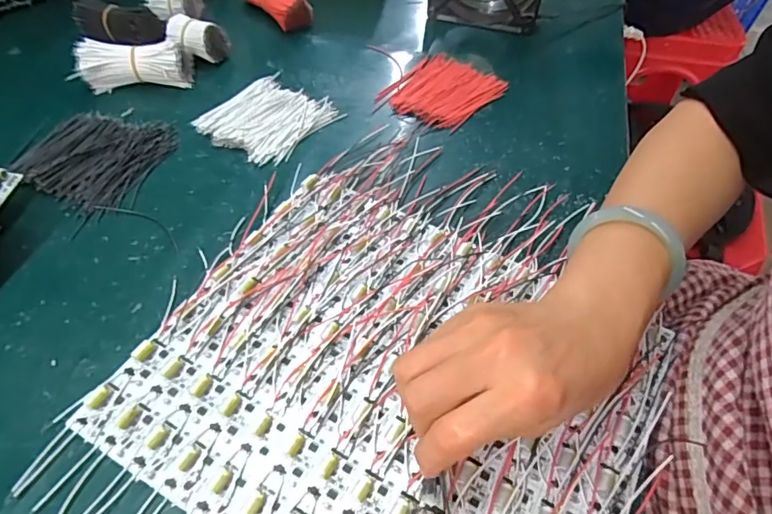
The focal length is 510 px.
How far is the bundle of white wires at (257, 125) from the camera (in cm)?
44.8
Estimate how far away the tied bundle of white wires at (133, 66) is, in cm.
46.1
